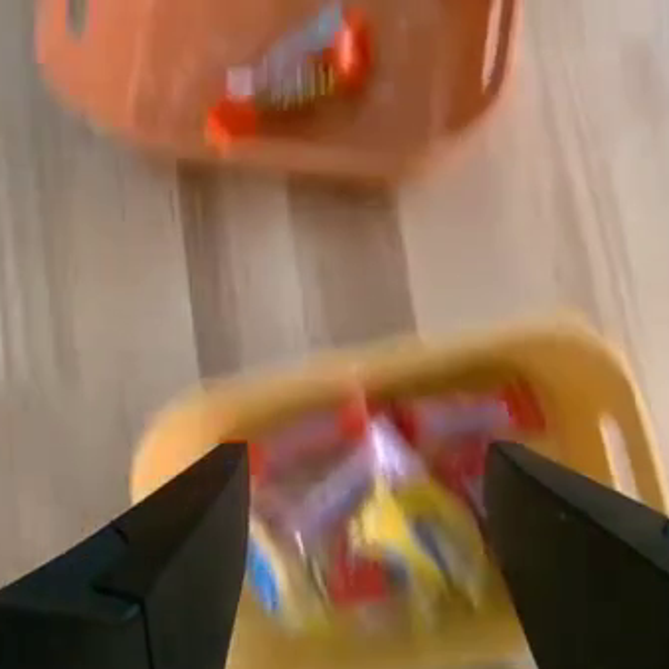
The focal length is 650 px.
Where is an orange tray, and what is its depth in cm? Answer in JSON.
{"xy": [125, 99], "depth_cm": 26.5}
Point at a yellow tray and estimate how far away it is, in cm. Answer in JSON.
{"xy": [600, 396], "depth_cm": 20.6}
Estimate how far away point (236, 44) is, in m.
0.273
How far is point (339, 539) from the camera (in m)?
0.232
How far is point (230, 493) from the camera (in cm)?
8.8
